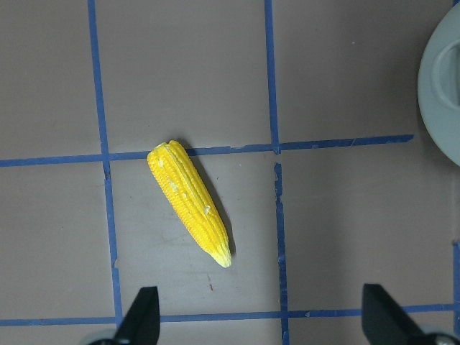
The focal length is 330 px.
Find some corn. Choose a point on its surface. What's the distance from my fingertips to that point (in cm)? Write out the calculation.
Where the fingertips would meet: at (257, 293), depth ≈ 16.0 cm
Corn: at (173, 169), depth ≈ 41.8 cm
Forward = object depth - fingertip depth = 41.8 - 16.0 = 25.8 cm
Right of the fingertips ≈ -8.6 cm
Down from the fingertips ≈ -6.3 cm
Distance = √(forward² + right² + down²) = √(25.8² + (-8.6)² + (-6.3)²) = 27.9 cm
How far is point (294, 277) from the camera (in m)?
0.468
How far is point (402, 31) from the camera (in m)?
0.435
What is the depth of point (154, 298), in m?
0.139
